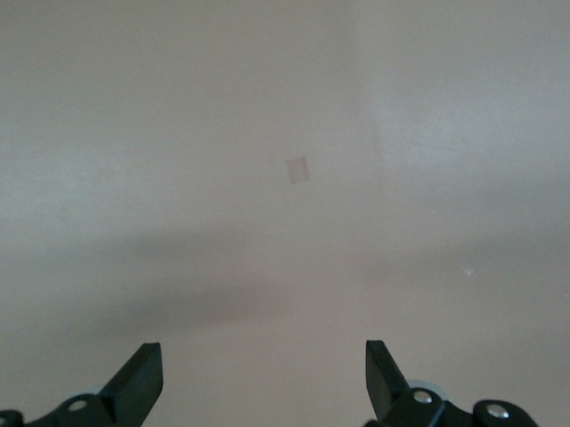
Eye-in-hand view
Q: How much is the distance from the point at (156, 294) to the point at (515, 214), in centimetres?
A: 44.5
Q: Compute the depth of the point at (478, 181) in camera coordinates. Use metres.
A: 0.409
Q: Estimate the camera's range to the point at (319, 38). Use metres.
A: 0.389
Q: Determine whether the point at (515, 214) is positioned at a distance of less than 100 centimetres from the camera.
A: Yes.
